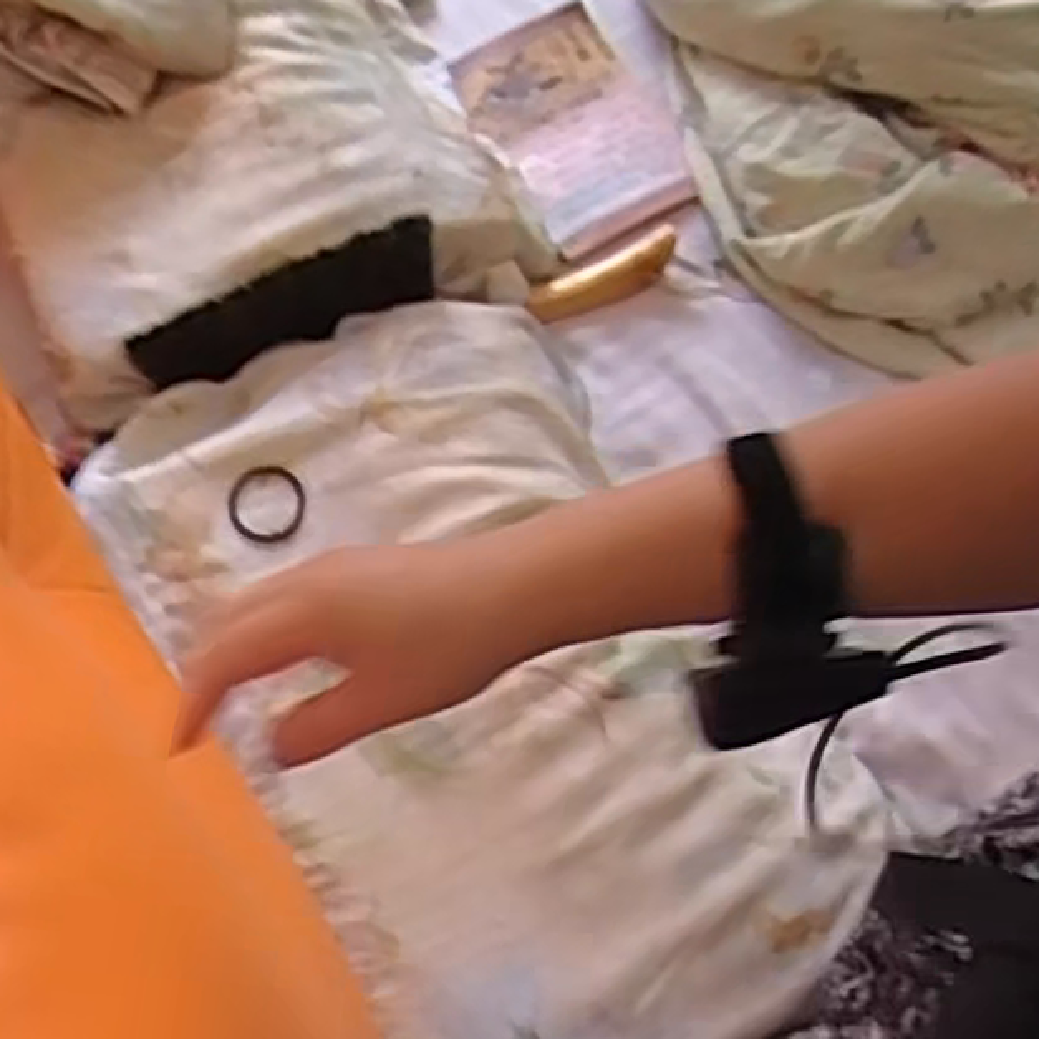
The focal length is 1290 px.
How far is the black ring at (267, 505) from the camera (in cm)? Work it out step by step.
Endpoints: (268, 464), (267, 546)
Real size ≈ 5.4 cm
Size in pixels = √((268 - 267)² + (546 - 464)²) = 82 px
Distance from the camera = focal length × real size / size in pixels = 1290 × 5.4 / 82 = 85.0 cm
